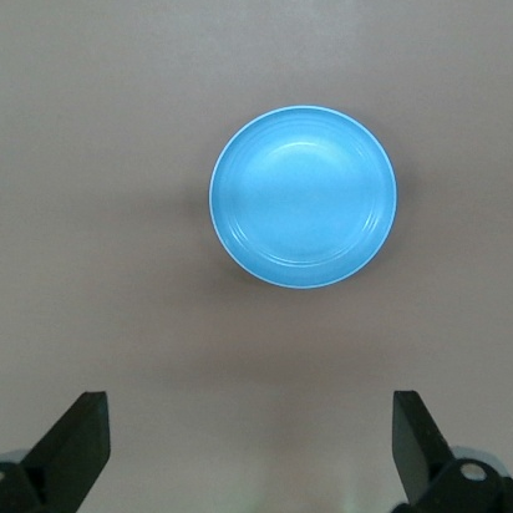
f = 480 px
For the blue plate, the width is 19.6 cm.
